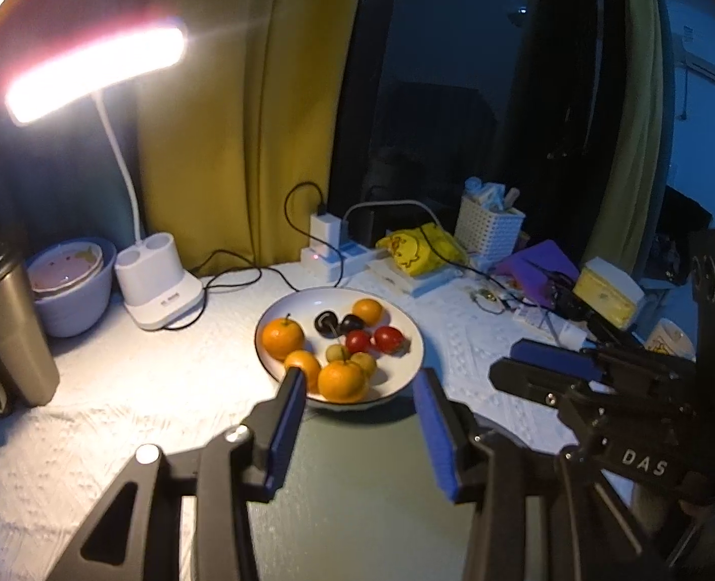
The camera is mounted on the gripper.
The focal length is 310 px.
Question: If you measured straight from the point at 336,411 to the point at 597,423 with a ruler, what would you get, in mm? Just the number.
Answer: 223

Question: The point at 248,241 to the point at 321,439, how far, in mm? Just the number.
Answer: 311

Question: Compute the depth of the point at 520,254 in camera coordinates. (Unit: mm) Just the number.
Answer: 529

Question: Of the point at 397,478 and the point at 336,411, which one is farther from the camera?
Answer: point at 336,411

